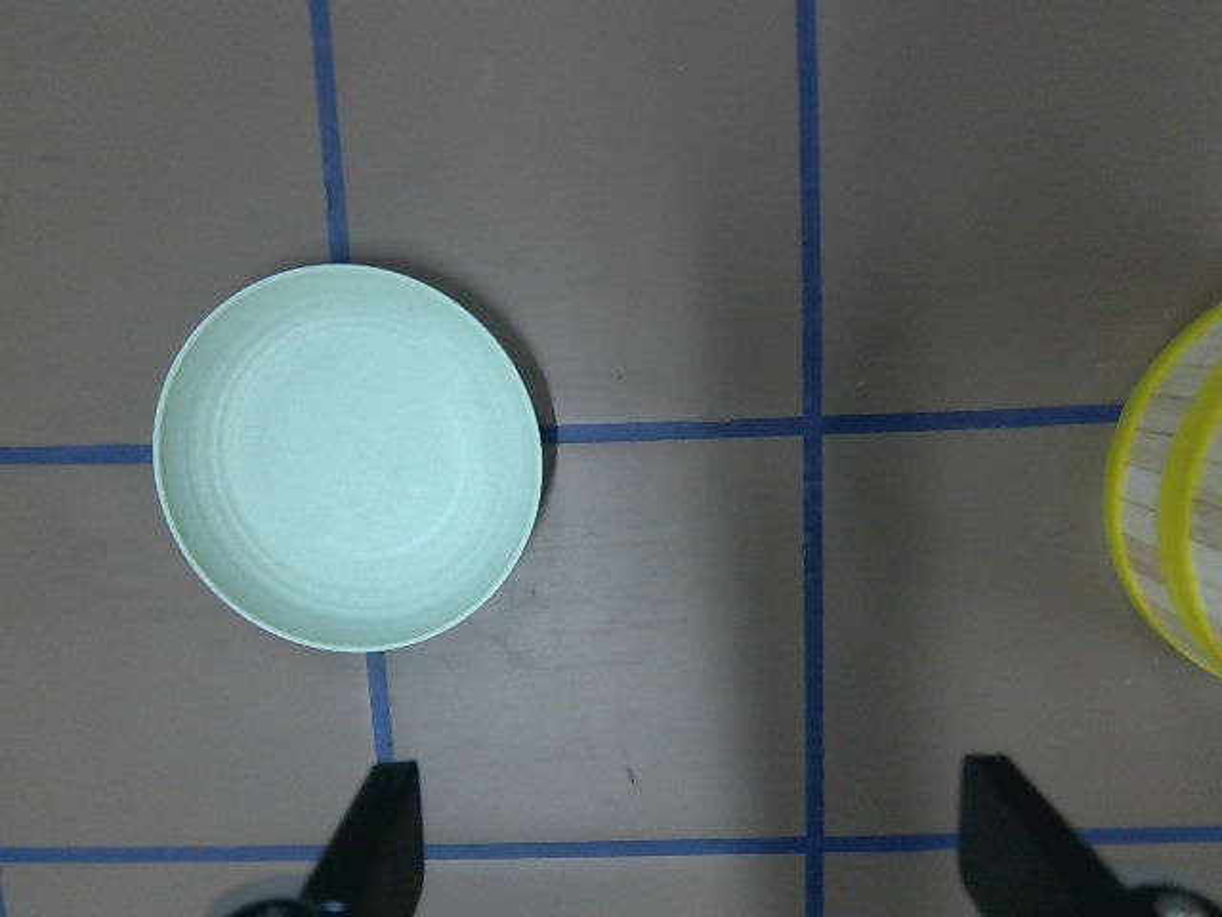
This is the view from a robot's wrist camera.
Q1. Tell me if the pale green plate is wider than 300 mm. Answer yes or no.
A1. No

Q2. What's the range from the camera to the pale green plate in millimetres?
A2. 473

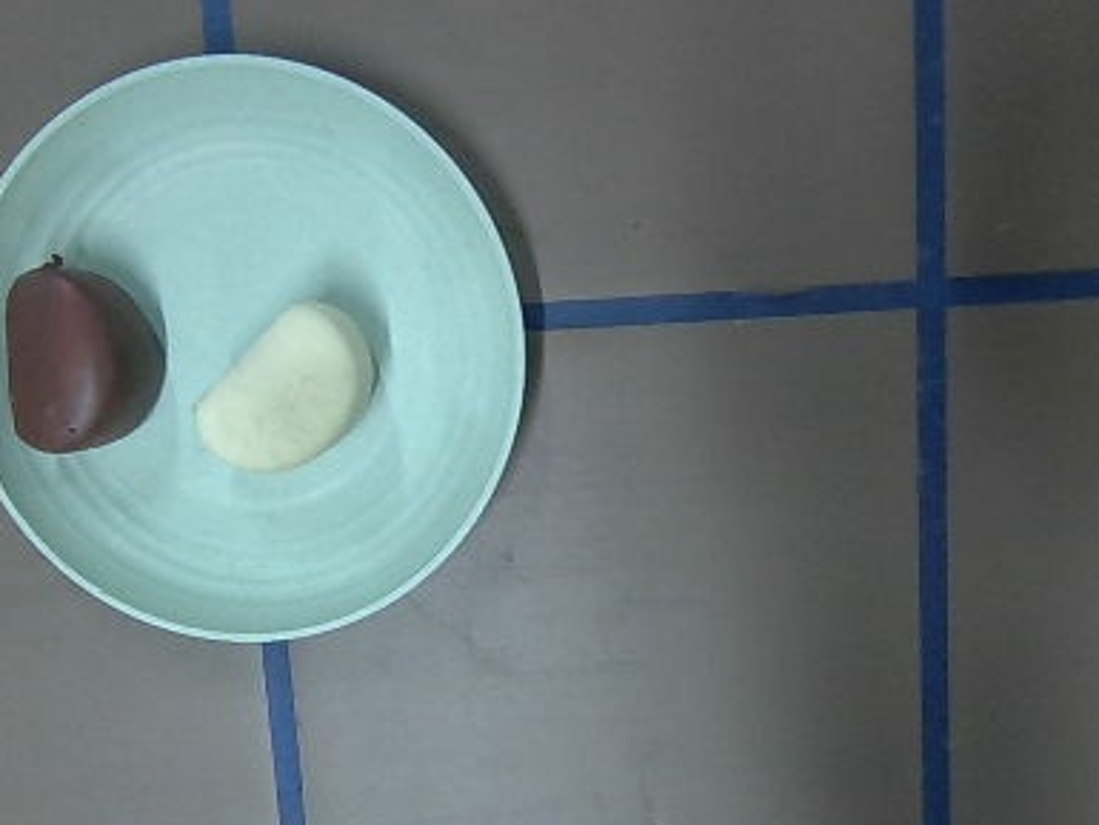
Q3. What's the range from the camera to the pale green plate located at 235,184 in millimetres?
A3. 468

